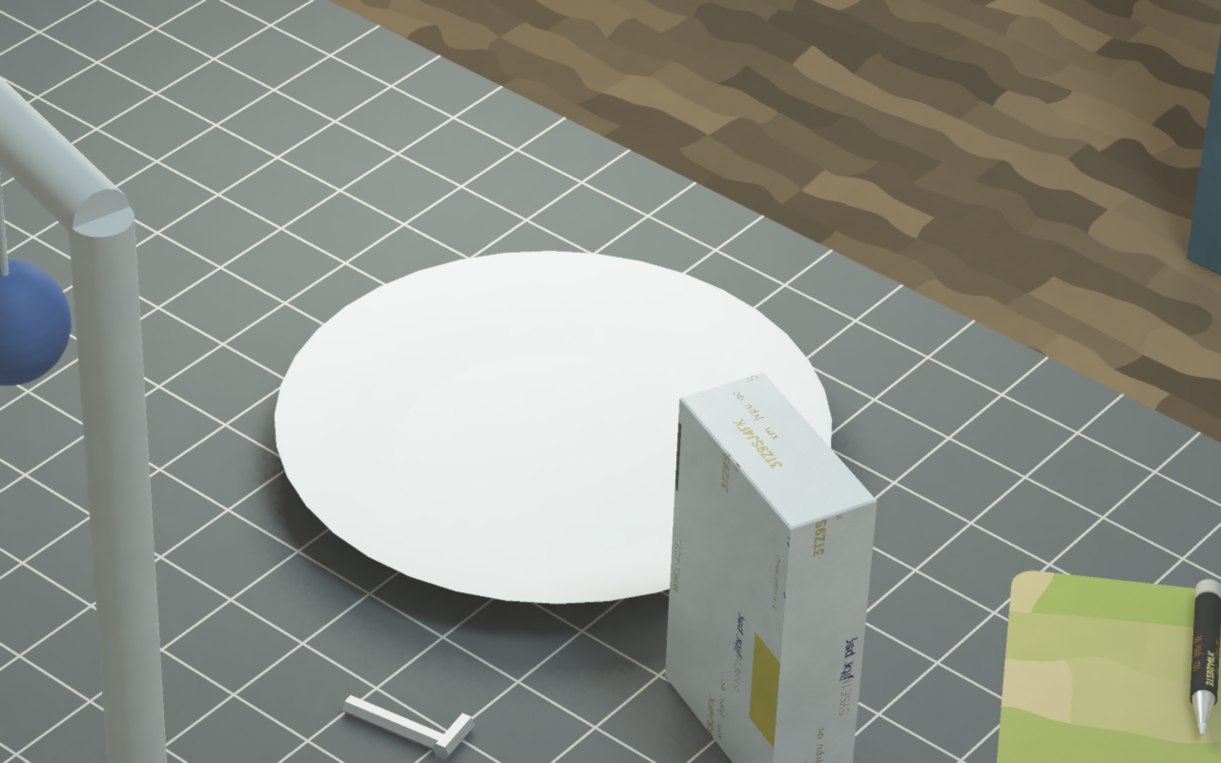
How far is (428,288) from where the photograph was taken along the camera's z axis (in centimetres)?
180.5

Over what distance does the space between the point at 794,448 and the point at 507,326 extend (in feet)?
1.038

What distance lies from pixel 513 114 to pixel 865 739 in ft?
1.560

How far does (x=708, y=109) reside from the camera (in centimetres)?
317.6

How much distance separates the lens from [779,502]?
149.0 centimetres

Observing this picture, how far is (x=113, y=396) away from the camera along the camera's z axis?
124.1 centimetres

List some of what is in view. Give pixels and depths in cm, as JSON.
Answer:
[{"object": "plate", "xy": [520, 419], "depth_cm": 175.9}, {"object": "box", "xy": [767, 578], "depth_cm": 151.0}]

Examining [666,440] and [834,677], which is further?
[666,440]

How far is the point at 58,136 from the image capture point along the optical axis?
1.227 meters

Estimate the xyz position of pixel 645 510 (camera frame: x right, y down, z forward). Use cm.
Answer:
(1.5, 5.7, 171.1)

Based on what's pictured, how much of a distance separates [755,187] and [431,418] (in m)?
1.359

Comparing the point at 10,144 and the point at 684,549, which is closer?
the point at 10,144

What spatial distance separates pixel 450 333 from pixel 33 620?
25.8cm

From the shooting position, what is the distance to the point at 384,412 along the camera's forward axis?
1.756 meters

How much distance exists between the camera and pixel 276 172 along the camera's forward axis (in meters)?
1.911

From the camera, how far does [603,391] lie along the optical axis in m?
1.776

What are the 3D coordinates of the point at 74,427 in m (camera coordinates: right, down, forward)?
(-0.242, 0.021, 1.751)

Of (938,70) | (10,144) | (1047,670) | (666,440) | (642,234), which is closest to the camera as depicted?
(10,144)
